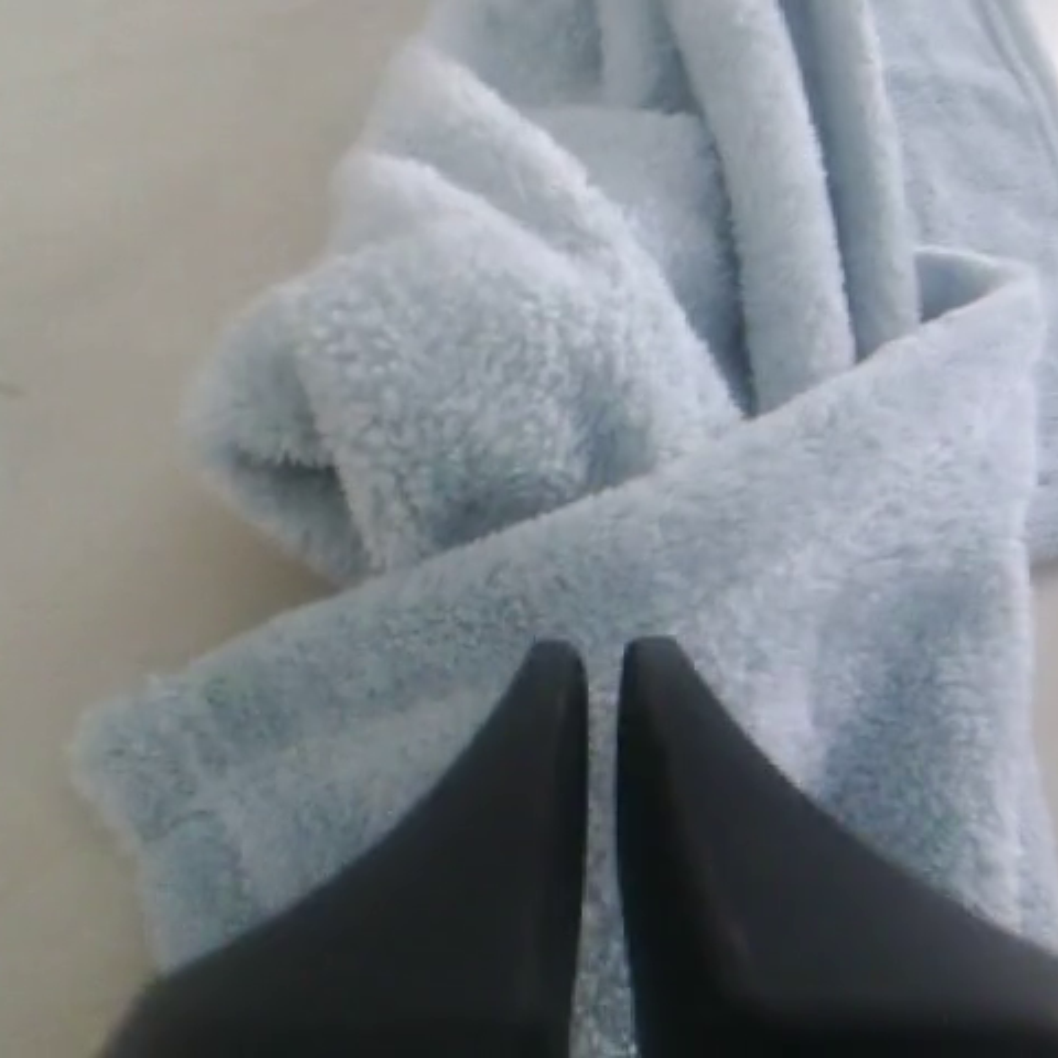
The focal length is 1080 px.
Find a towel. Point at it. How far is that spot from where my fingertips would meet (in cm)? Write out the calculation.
Where the fingertips would meet: pixel (617, 768), depth ≈ 12.0 cm
Towel: pixel (730, 329), depth ≈ 19.7 cm
Ahead = object depth - fingertip depth = 19.7 - 12.0 = 7.7 cm
Right of the fingertips ≈ 2.2 cm
Down from the fingertips ≈ -5.9 cm
Distance = sqrt(ahead^2 + right^2 + down^2) = sqrt(7.7^2 + 2.2^2 + (-5.9)^2) = 9.9 cm
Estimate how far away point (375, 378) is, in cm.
14.1
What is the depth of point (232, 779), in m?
0.160
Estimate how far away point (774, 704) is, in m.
0.167
